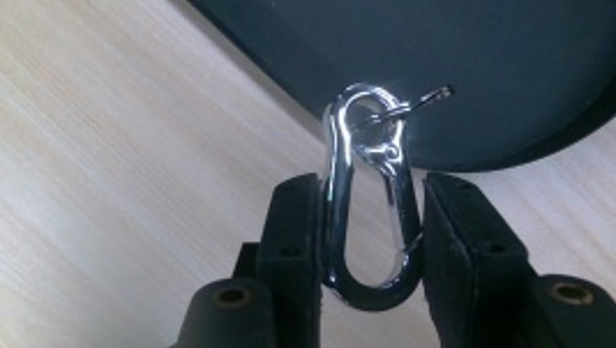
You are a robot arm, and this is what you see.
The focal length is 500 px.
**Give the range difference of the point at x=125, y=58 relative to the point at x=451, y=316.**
12.5 cm

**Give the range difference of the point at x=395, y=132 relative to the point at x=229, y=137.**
-10.5 cm

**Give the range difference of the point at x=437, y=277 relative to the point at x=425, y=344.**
-11.1 cm

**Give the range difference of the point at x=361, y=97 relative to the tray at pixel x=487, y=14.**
-9.0 cm

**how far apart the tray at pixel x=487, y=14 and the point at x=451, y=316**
14.6 cm

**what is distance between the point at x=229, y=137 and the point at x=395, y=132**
11.6 cm

